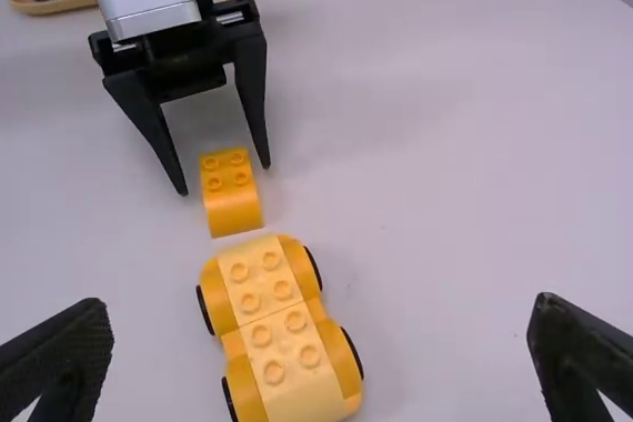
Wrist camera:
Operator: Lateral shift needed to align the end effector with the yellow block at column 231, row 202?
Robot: Left 5.0 cm
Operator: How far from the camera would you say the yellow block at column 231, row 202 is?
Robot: 25.4 cm
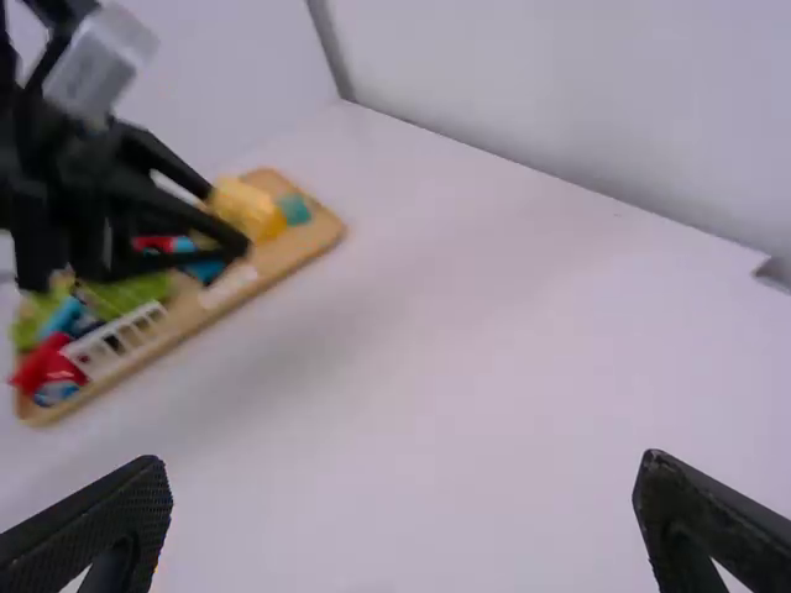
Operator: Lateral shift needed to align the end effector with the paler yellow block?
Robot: Left 9.1 cm
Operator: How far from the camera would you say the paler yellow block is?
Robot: 28.4 cm
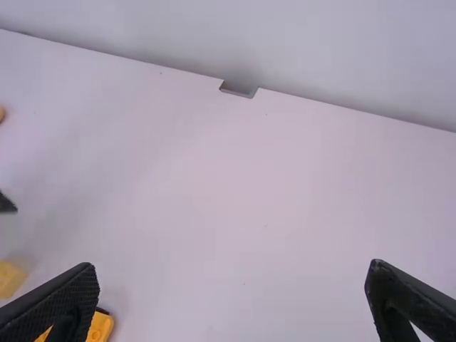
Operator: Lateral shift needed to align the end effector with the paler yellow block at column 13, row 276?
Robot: Left 25.0 cm
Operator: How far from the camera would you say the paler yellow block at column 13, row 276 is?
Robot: 31.8 cm
